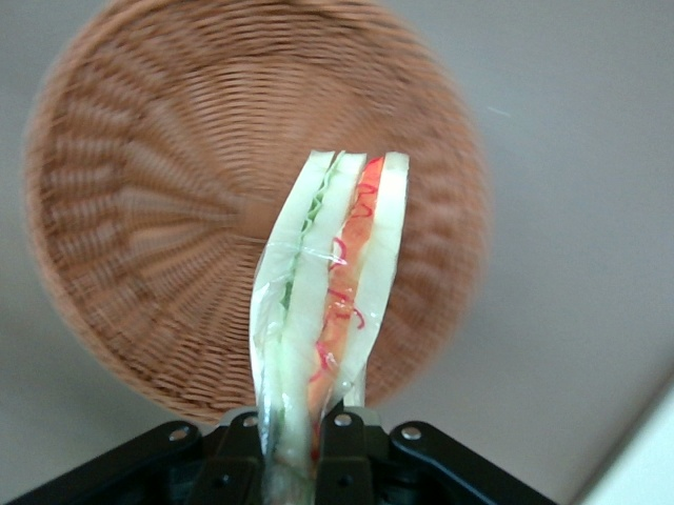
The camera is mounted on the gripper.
How far is the wedge at column 326, row 316 from me, looking through this camera? Round it.
13 centimetres.

How far from the camera would you say the point at column 530, row 248 is? Round it.
30 centimetres.

dist the wedge at column 326, row 316 to the point at column 234, row 450? Round it.
5 centimetres.

Judging from the image, how far is the point at column 93, row 57 from the point at column 63, row 130? Round it.
5 centimetres.

Give me the difference in range between the point at column 93, row 57 and the point at column 185, row 448, the first being farther. Round it.
14 centimetres.

Going by depth from the camera, is the point at column 338, row 406 the nearer one relative to the point at column 63, row 130? Return a boolean.
True

distance camera the point at column 509, row 488
Round it.
9 centimetres.

How far off is the point at column 530, row 248 from the point at column 338, row 406? Round it.
23 centimetres.

